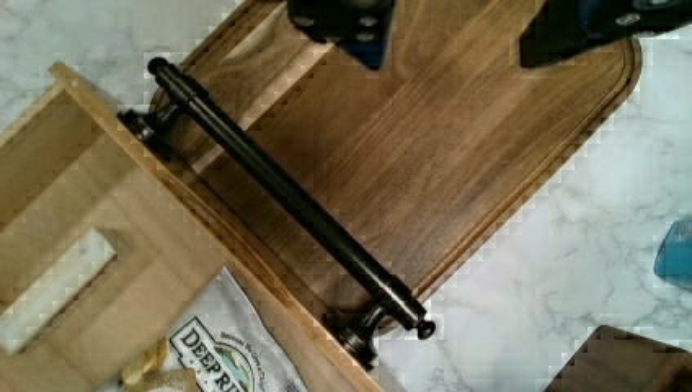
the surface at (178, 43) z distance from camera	0.482m
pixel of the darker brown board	(456, 139)
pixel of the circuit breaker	Circuit breaker not visible
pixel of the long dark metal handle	(286, 191)
